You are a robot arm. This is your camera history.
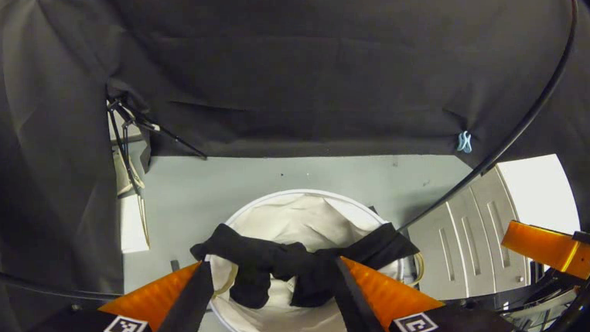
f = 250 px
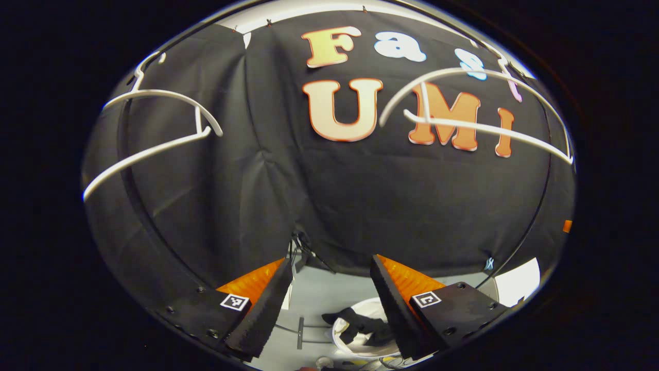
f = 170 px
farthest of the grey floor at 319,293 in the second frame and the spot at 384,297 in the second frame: The grey floor at 319,293 in the second frame.
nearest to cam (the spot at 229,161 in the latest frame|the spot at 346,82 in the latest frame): The spot at 346,82 in the latest frame.
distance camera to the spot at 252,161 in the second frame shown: 0.741 meters.
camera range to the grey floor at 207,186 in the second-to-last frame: 1.020 meters.
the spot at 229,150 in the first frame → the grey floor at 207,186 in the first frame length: 0.210 meters.
